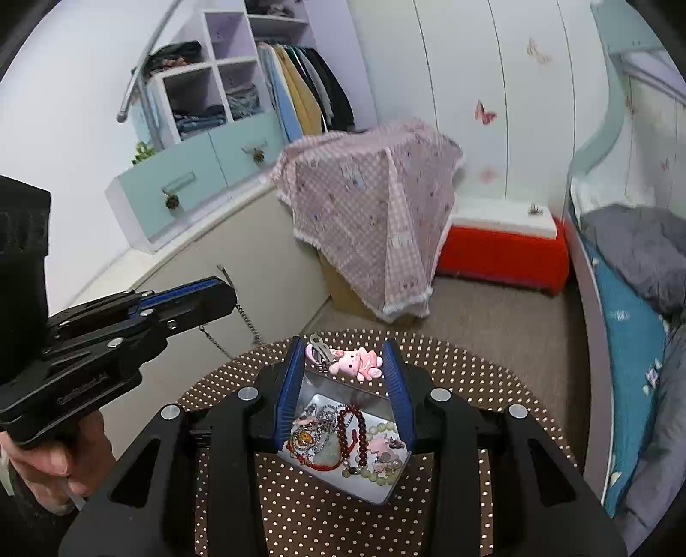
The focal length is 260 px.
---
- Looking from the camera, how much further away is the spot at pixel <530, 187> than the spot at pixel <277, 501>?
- approx. 92.4 cm
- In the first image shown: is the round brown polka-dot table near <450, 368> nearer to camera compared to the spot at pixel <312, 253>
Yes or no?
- yes
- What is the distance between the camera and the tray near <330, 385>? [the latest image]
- approx. 25.5 cm
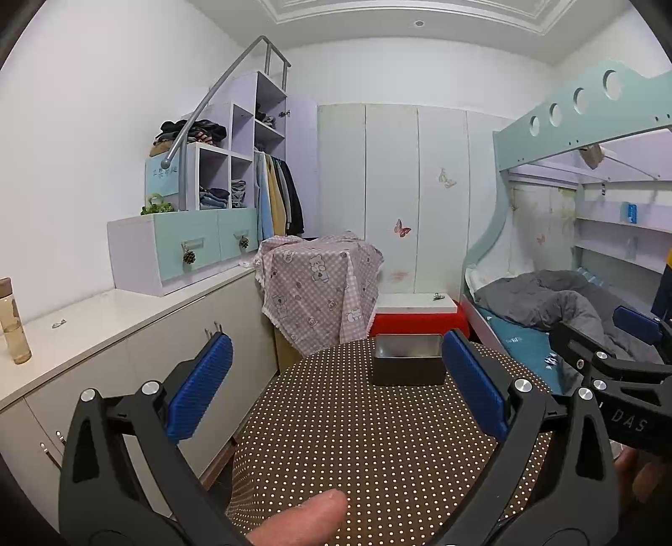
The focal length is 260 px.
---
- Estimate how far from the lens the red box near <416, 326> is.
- approx. 160.4 cm
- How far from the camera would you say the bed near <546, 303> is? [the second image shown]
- approx. 102.1 cm
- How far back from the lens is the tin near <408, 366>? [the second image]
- approx. 43.0 cm
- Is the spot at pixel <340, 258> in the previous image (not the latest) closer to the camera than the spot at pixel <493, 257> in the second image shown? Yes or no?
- yes
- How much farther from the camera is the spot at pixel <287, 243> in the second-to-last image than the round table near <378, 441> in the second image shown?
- 77.3 cm
